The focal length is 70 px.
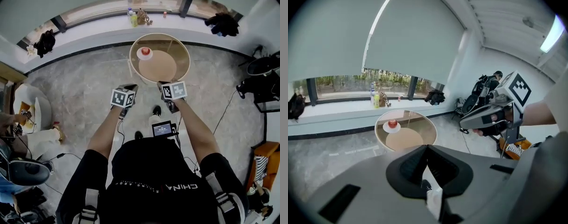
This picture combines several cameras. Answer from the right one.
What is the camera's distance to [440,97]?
6.091 feet

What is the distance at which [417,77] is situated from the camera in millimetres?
1351

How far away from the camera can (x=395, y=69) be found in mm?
964

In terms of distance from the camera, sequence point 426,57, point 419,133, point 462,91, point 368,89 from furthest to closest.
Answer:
point 462,91
point 426,57
point 368,89
point 419,133

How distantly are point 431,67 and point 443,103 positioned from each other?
3.373 ft

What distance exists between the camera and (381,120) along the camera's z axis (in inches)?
25.95

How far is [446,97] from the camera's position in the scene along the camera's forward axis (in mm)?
2064

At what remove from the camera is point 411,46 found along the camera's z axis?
2.873ft

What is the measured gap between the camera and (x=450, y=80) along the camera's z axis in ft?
6.173

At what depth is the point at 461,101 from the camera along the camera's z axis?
2.395 meters

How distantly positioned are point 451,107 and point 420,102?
1.395 m

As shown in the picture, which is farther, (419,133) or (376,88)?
(376,88)

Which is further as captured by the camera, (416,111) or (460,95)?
(460,95)

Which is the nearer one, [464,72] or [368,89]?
[368,89]

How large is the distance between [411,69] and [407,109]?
2.342ft

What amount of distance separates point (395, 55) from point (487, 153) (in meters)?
2.765

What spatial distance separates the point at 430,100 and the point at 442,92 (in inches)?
23.14

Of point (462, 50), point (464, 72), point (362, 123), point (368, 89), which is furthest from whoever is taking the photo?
point (464, 72)

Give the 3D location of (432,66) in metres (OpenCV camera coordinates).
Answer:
(0.086, -0.966, 1.346)

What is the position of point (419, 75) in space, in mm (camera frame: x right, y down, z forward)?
(-161, -731, 1292)

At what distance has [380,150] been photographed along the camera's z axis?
0.807 meters

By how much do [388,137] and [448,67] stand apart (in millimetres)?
1964

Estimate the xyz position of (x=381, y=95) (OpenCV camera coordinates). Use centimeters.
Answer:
(-71.1, -25.0, 94.9)
